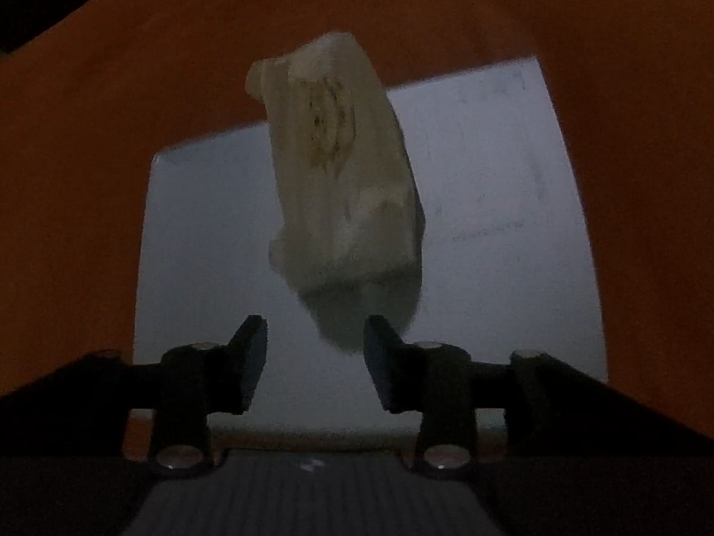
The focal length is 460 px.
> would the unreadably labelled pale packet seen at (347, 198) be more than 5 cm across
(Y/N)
Y.
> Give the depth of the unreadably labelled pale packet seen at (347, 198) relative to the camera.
The camera is 23.5 cm from the unreadably labelled pale packet seen at (347, 198).
